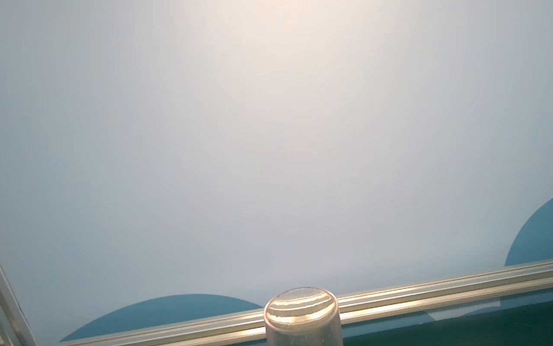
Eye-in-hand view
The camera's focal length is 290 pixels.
From the viewpoint of this photo, the point at x=337, y=96 is 385 mm away.
Along the camera's viewing axis, the point at x=17, y=12 is 376 mm out.
The distance between the lens and the point at x=21, y=58 is 381 mm.
As far as I can tell, the point at x=217, y=141 is 391 mm from the camera.
Measured from the camera, the point at x=38, y=54 is 380 mm away.
